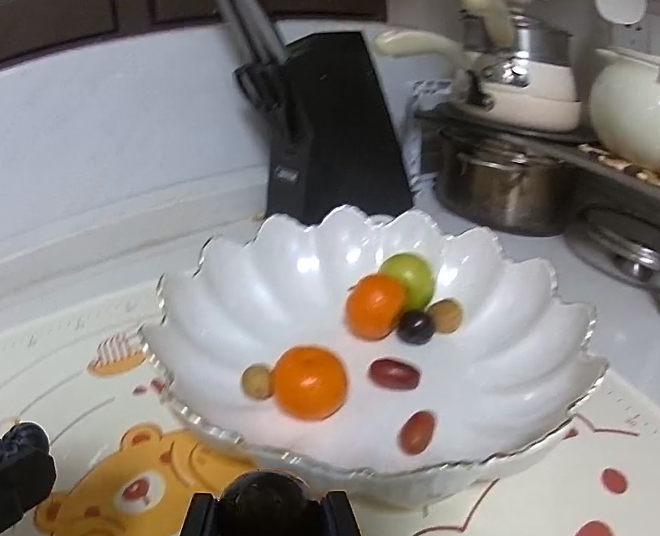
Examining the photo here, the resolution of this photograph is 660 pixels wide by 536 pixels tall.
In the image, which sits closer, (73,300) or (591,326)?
(591,326)

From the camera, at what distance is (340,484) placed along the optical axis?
180mm

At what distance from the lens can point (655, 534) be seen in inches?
7.88

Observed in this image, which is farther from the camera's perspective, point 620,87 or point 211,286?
point 620,87

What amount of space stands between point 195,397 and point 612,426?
28.6 cm

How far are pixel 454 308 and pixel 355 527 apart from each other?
0.274 m

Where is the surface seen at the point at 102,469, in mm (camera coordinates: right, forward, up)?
(-140, 245, -120)

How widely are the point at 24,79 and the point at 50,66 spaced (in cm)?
2.9

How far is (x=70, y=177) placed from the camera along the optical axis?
18.41 inches

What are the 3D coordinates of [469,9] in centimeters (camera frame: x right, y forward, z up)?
(13.6, 38.9, 25.2)

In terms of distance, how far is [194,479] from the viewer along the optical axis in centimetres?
24.3

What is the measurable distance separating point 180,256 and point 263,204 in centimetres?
14.3

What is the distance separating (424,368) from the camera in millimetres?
322

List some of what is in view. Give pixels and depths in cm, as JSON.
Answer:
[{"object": "dark grape", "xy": [271, 518], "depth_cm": 9.8}]

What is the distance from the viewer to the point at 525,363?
0.306 meters

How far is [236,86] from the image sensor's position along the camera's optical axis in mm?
538

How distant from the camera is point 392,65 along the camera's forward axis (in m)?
0.580

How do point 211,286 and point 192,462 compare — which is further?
point 211,286
